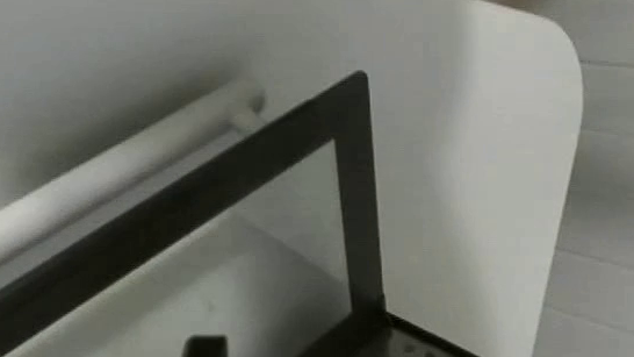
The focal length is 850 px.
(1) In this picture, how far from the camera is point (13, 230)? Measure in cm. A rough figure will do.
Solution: 34 centimetres
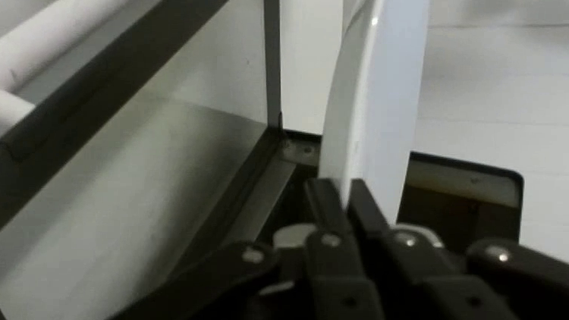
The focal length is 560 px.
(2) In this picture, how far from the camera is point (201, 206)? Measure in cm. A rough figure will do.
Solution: 37 centimetres
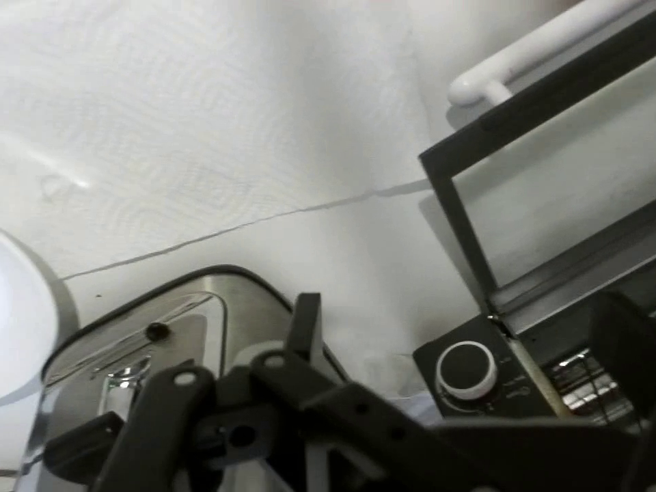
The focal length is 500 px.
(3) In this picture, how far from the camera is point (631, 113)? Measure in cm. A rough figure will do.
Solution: 35 centimetres
